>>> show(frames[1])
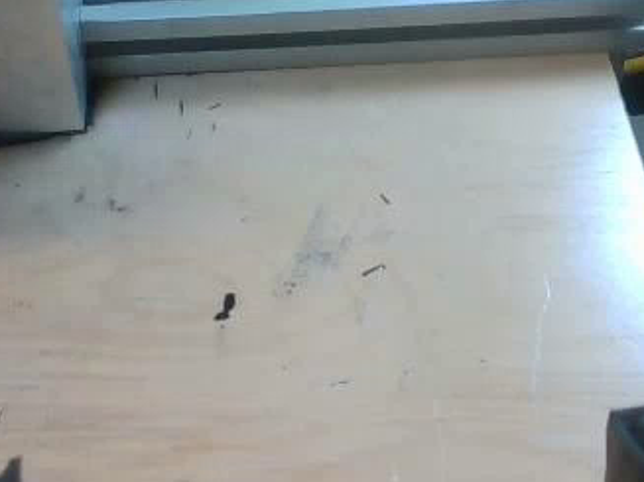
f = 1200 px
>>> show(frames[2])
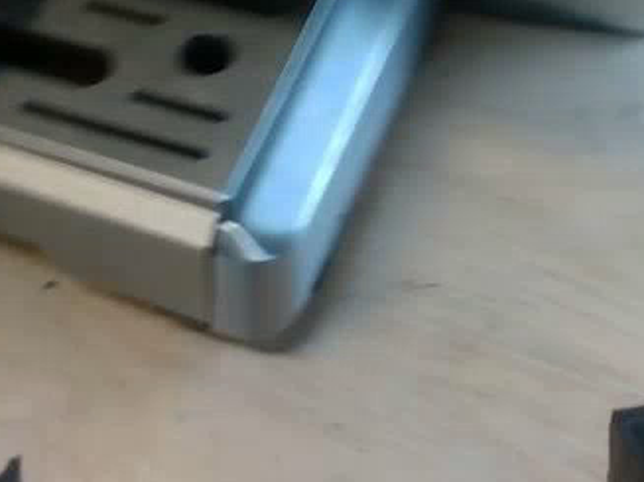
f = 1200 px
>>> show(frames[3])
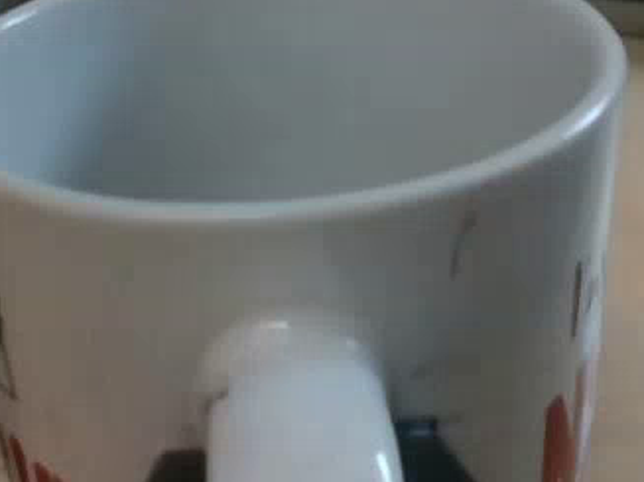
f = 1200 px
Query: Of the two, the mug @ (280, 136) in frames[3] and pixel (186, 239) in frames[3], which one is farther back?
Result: mug @ (280, 136) in frames[3]
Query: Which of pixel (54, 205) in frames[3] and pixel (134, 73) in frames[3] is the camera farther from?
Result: pixel (134, 73) in frames[3]
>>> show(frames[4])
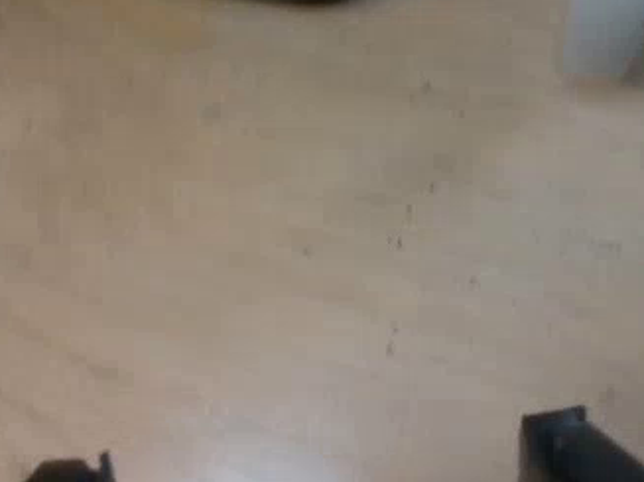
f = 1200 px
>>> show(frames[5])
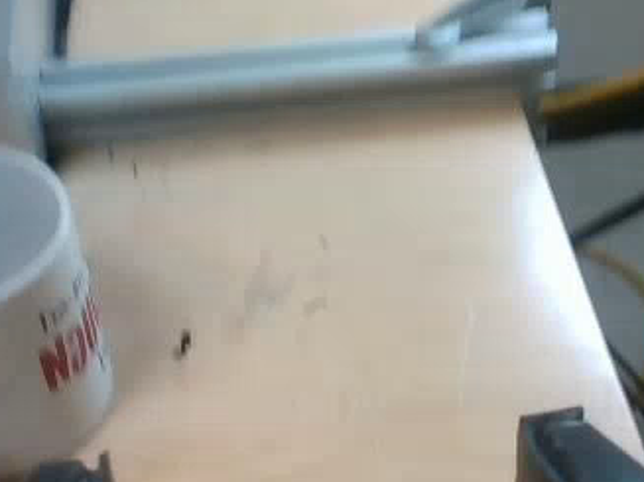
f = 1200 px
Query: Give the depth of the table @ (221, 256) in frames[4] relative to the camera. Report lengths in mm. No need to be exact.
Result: 288
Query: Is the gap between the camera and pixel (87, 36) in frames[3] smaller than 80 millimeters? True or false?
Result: false
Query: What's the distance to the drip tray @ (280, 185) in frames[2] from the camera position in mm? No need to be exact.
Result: 376
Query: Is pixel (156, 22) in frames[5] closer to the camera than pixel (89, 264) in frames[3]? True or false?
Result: false
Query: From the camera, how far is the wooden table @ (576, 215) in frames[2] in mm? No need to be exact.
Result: 429
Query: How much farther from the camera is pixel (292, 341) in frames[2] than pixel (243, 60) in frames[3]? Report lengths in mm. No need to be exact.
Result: 228
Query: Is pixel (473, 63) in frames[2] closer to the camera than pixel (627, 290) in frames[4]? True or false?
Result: false
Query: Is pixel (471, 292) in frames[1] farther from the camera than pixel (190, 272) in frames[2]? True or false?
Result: true
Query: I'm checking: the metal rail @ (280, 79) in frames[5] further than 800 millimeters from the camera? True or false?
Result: false
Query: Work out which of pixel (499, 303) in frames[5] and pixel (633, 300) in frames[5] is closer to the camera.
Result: pixel (499, 303) in frames[5]
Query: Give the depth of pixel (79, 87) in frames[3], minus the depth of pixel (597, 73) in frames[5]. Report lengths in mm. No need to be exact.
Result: -1487
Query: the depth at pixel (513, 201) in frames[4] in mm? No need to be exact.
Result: 284
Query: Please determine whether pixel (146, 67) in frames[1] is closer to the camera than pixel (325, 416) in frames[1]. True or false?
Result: false
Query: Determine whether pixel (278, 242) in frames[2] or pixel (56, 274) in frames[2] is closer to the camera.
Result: pixel (278, 242) in frames[2]
